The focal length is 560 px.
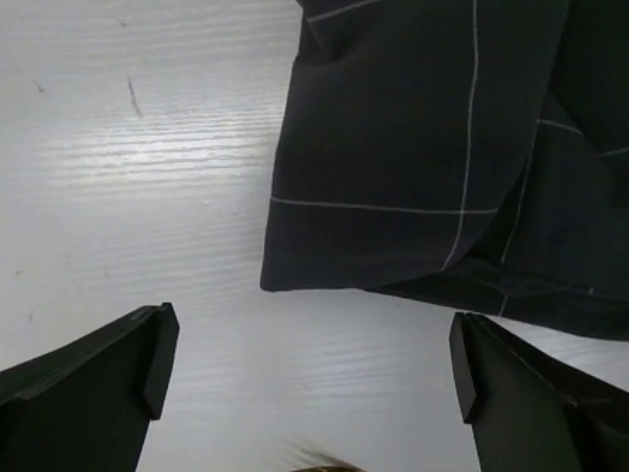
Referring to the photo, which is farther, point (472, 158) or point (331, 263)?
point (331, 263)

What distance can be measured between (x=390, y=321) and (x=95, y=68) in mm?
191

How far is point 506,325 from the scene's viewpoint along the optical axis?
0.945 feet

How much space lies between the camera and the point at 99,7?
263 millimetres

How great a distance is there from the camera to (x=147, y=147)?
0.905 feet

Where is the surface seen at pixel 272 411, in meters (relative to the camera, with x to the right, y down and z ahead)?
(-0.024, 0.098, 0.306)

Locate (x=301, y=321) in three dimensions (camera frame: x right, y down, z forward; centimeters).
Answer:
(-0.7, 4.5, 29.2)

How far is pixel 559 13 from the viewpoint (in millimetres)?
209

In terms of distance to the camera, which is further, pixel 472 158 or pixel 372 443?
pixel 372 443

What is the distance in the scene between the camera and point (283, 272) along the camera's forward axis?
0.264 metres

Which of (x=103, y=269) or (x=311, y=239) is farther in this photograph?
(x=103, y=269)

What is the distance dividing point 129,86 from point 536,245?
0.670 feet

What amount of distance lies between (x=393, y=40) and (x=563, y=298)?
15.2cm

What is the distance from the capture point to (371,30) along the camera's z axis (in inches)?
8.29

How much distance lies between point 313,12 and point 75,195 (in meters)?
0.153

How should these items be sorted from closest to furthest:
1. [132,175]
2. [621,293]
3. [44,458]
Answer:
[44,458], [621,293], [132,175]

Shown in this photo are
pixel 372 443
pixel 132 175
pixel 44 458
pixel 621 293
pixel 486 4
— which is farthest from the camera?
pixel 372 443

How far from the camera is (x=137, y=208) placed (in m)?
0.283

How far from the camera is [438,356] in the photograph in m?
0.290

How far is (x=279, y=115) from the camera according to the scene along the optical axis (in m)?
0.269

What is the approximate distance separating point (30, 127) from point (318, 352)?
0.184 meters

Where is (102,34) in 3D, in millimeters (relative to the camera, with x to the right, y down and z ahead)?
(-99, -94, 266)

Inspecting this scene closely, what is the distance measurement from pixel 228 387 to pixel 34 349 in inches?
4.27
